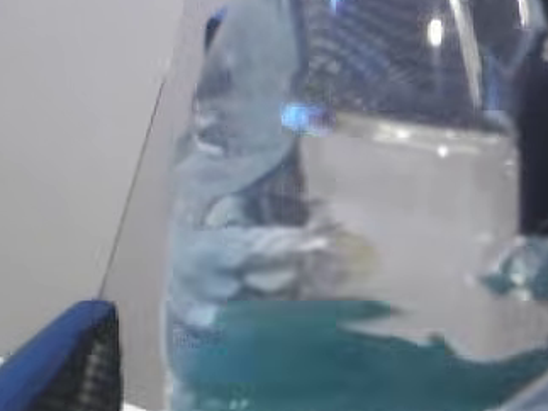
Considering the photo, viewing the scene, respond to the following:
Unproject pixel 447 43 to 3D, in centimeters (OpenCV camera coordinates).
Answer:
(1.9, -1.8, 8.9)

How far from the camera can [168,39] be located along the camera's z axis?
1759 millimetres

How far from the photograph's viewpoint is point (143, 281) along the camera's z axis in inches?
76.35

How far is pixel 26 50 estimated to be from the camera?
1758mm

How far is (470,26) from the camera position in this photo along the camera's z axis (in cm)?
8.9

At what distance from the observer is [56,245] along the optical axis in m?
1.886

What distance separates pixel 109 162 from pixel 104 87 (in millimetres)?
164

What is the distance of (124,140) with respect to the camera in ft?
5.974

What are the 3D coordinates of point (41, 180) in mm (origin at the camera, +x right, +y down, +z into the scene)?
(-496, -55, 1842)

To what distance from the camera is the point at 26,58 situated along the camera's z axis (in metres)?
1.763

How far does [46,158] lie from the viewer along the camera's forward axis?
71.89 inches

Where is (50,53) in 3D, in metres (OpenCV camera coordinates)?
(-0.463, -0.317, 1.759)

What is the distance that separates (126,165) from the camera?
183.8 cm
